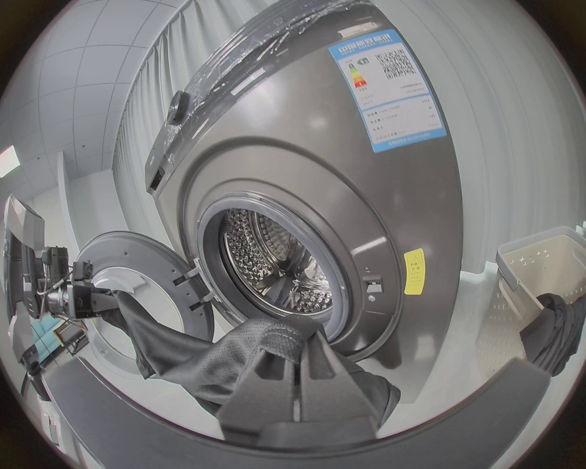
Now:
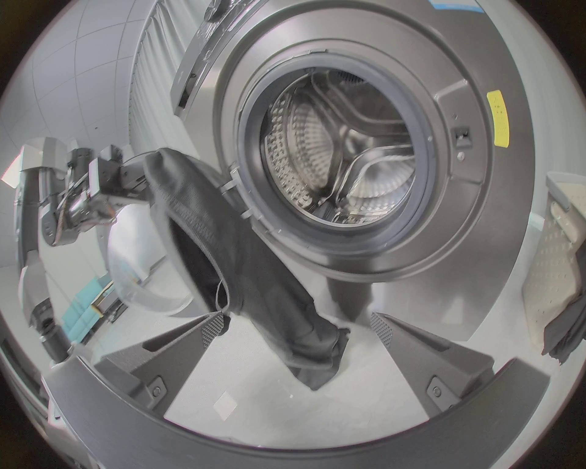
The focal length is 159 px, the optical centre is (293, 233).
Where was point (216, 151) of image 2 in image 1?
[181, 241]
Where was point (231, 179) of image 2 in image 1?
[194, 266]
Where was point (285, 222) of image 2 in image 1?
[240, 309]
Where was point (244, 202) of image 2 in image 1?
[206, 287]
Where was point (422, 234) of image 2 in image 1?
[345, 341]
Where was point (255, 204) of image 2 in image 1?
[214, 290]
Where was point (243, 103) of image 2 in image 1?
[200, 215]
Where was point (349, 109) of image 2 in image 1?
hidden
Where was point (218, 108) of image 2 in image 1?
[181, 208]
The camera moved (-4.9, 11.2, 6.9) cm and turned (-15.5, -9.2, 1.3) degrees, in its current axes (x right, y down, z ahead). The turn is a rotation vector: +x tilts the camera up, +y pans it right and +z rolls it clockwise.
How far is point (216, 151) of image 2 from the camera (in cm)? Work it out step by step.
In image 1: (181, 241)
Lens distortion: too large to triangulate
Depth by eye ≈ 32.0 cm
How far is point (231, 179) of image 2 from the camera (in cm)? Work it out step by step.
In image 1: (194, 266)
Lens distortion: too large to triangulate
Depth by eye ≈ 35.8 cm
